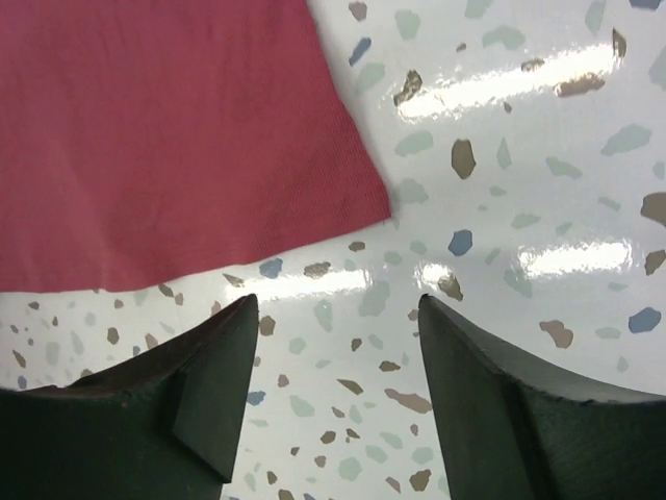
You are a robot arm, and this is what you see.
The lateral shift required before the jaws line up with the red cloth located at (x=179, y=135) is 11 centimetres left.
The approach-axis offset between the TCP and the red cloth located at (x=179, y=135) is 15 centimetres.
